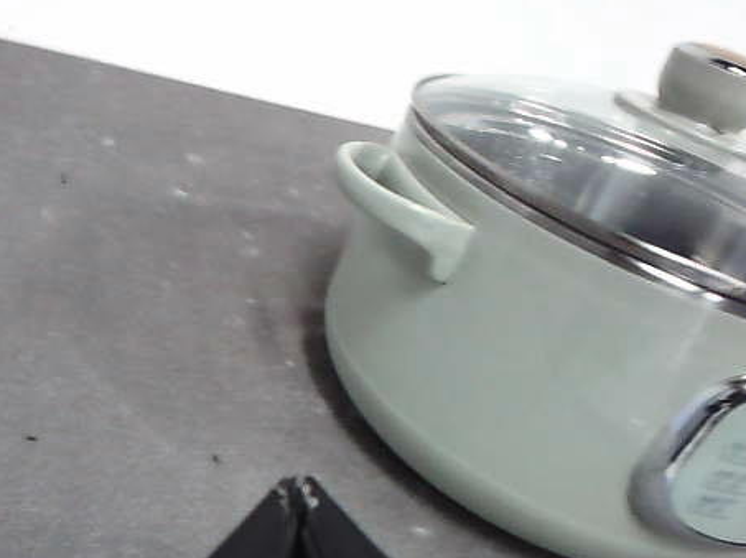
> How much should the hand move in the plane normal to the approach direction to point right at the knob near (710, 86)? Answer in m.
right by 0.162, up by 0.066
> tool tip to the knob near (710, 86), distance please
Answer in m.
0.264
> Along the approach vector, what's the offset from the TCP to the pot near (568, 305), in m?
0.133
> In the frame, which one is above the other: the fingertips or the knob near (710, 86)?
the knob near (710, 86)
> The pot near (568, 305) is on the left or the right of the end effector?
right
